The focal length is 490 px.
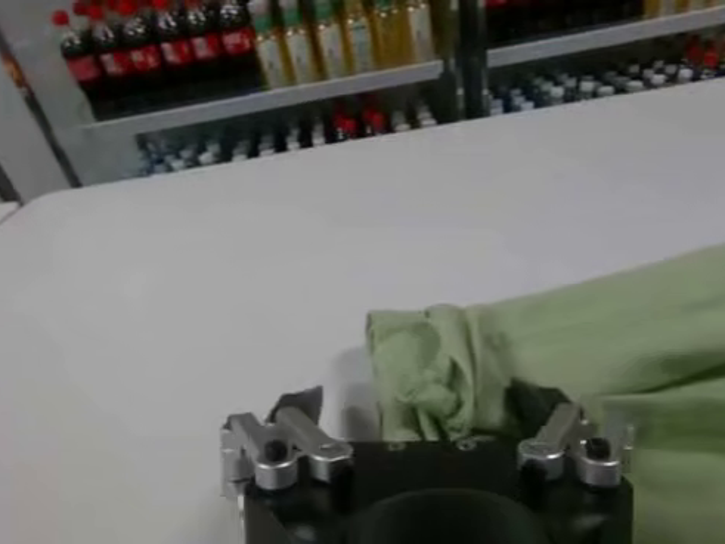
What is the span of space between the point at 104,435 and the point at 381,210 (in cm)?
25.7

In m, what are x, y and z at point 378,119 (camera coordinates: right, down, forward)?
(0.044, -0.398, 1.276)

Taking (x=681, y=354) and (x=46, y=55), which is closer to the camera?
(x=681, y=354)

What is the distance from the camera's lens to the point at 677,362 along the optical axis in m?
0.229

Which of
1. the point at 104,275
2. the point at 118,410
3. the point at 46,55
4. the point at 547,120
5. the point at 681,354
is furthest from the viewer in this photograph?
the point at 46,55

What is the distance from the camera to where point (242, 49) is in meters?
1.163

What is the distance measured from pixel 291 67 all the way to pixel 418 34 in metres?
0.315

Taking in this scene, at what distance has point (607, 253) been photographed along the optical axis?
12.52 inches

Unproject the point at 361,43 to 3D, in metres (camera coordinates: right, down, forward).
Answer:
(-0.002, -0.543, 1.168)

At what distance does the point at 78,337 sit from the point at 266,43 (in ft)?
3.284

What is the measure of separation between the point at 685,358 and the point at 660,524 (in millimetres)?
84

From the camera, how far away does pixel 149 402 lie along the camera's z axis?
277mm

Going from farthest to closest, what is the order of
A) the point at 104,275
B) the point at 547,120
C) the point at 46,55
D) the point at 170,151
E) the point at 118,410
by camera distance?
the point at 170,151, the point at 46,55, the point at 547,120, the point at 104,275, the point at 118,410

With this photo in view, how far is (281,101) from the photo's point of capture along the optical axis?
3.934 feet

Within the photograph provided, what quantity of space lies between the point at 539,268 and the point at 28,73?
48.72 inches

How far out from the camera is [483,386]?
0.233m

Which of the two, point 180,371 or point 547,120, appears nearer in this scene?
point 180,371

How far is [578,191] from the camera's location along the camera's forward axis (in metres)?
0.392

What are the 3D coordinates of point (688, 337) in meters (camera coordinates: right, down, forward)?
(0.164, 0.033, 0.233)

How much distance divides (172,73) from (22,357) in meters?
1.021

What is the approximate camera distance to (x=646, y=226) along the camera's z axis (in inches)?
13.23

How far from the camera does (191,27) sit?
1.135 meters
